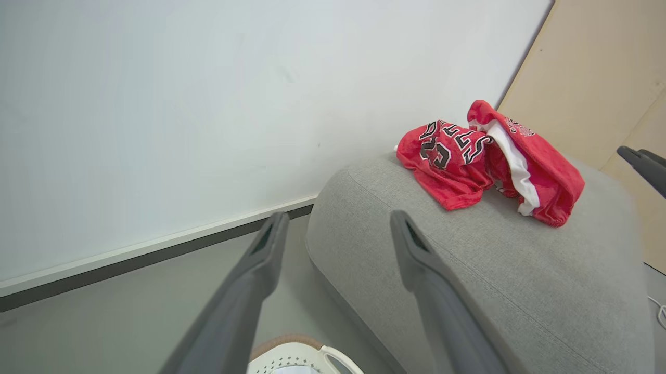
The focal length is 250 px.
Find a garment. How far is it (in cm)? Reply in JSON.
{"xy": [440, 151], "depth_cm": 44.3}
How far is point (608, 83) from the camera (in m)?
1.038
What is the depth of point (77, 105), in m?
0.359
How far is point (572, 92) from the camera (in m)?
1.145
